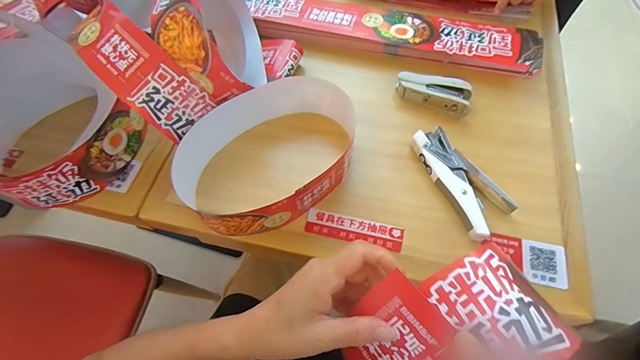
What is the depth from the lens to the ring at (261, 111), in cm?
46.3
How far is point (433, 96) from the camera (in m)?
0.516
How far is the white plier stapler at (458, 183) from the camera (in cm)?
46.4
